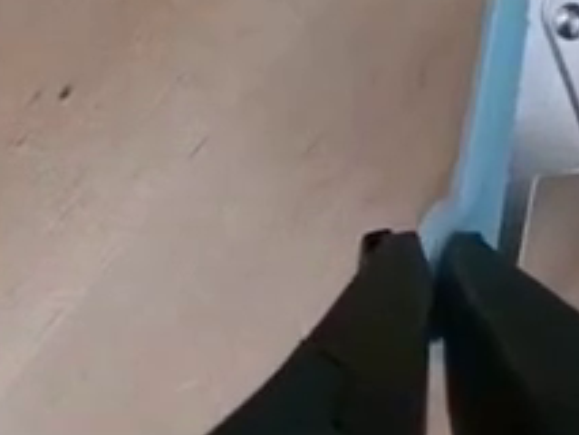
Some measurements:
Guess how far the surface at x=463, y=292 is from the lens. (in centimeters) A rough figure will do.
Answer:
9
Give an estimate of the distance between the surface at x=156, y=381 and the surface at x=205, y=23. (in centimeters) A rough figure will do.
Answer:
6
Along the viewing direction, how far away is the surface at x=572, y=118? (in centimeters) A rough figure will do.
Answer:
11
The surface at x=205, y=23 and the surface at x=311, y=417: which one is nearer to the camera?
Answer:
surface at x=311, y=417
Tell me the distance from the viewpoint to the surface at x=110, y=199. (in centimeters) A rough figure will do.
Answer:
13
